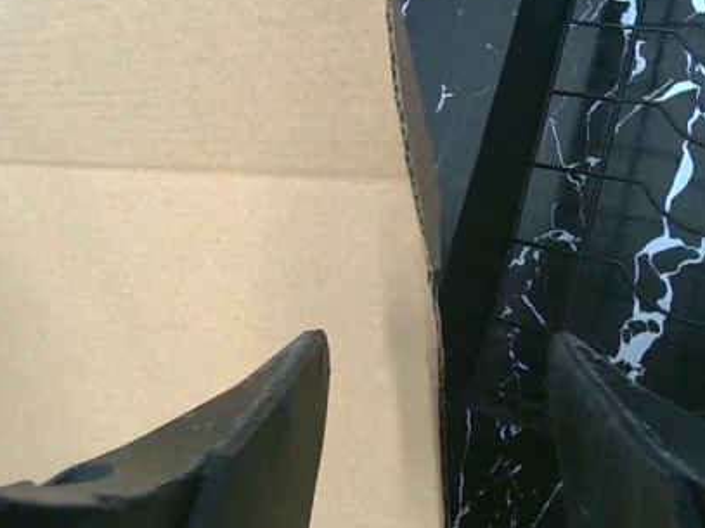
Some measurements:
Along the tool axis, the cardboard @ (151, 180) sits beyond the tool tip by 2.8 inches.
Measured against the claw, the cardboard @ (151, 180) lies left.
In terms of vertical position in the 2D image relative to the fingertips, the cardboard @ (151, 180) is further up.
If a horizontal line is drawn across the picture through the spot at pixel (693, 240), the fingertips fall below it.
